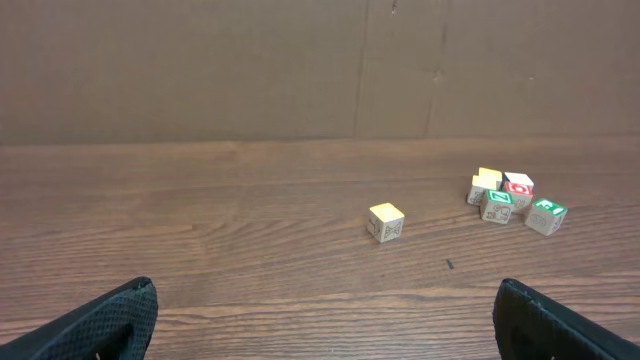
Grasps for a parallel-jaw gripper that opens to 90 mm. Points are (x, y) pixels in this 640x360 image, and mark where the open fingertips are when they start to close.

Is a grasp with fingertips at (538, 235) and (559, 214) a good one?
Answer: Yes

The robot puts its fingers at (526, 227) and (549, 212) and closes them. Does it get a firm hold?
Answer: Yes

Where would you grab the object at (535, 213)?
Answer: [[519, 216], [563, 222]]

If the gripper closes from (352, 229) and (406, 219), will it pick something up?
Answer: Yes

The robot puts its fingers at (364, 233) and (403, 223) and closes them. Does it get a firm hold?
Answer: Yes

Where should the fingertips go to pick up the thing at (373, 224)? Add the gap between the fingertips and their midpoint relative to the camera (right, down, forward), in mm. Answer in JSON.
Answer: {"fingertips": [[358, 234], [407, 221]], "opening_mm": 67, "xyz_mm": [72, 55, 379]}

